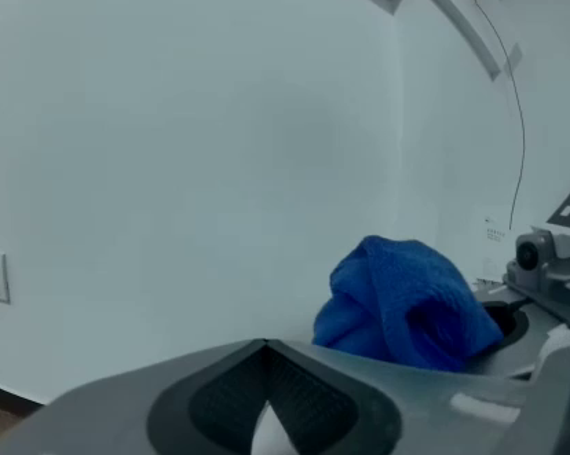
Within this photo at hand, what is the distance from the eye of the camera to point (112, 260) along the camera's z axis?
270 mm

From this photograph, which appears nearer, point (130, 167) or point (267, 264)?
point (130, 167)

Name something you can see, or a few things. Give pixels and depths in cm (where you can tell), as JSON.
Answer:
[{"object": "pale wall", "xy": [165, 131], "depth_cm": 29.7}, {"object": "notch", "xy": [265, 422]}]

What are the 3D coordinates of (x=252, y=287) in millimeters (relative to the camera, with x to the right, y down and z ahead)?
(-60, 115, 380)

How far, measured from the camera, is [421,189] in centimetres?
44.7

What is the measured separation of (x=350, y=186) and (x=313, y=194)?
0.323 ft

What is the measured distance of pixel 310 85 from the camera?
396 mm

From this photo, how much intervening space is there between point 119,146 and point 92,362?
0.404 meters

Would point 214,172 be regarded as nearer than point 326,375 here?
No

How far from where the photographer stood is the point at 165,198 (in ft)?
1.002

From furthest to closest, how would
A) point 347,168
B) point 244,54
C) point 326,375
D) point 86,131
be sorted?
1. point 347,168
2. point 244,54
3. point 86,131
4. point 326,375

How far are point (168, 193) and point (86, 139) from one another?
0.574 feet

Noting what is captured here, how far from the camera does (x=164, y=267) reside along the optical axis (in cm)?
31.2

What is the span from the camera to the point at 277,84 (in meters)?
0.367

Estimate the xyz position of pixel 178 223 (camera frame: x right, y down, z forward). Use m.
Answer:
(-0.176, -0.008, 0.316)

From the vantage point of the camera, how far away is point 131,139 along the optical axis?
27.4 cm

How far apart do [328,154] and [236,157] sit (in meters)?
0.193

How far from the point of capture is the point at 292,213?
1.312ft
